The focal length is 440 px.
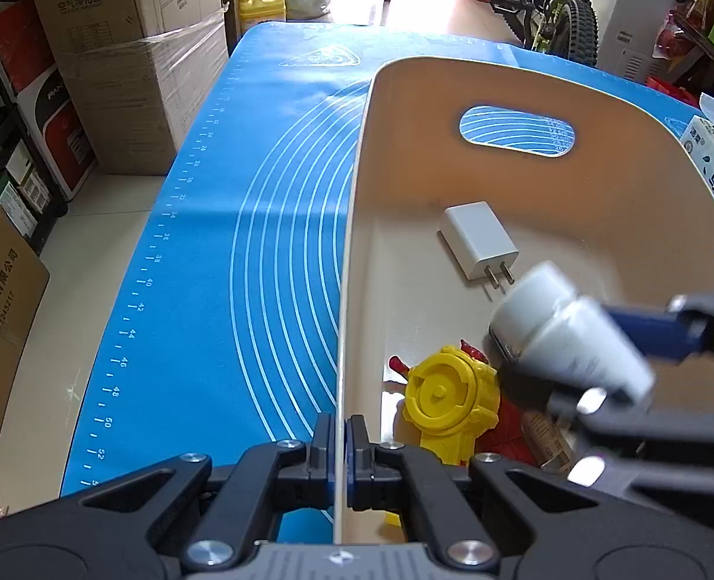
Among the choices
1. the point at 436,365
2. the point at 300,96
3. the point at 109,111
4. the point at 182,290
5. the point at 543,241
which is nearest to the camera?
the point at 436,365

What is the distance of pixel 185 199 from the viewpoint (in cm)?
31.9

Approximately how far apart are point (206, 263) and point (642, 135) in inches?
12.01

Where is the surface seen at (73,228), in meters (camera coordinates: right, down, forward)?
(-0.658, -0.154, 0.877)

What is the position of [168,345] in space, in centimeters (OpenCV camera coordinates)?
(-11.5, 3.3, 25.2)

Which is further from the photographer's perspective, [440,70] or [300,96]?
[300,96]

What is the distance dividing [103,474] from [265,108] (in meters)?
0.333

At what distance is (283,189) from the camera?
32.8cm

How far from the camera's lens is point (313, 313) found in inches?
10.63

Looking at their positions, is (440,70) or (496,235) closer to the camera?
(440,70)

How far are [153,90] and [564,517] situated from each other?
0.944m

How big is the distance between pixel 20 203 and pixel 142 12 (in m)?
0.477

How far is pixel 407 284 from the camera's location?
0.921ft

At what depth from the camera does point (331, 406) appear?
0.237 metres

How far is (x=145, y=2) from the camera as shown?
61.2 centimetres

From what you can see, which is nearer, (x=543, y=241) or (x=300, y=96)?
(x=543, y=241)

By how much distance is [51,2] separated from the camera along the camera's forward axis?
1.836ft

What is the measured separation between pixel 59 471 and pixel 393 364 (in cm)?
67.2

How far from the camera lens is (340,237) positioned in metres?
0.303

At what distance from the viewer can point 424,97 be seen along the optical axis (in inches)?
9.72

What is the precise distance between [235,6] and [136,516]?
129.4 cm

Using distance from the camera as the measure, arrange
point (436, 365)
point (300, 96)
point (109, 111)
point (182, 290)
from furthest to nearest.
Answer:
point (109, 111) → point (300, 96) → point (182, 290) → point (436, 365)

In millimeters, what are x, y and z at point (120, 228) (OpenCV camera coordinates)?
(-521, -143, 877)
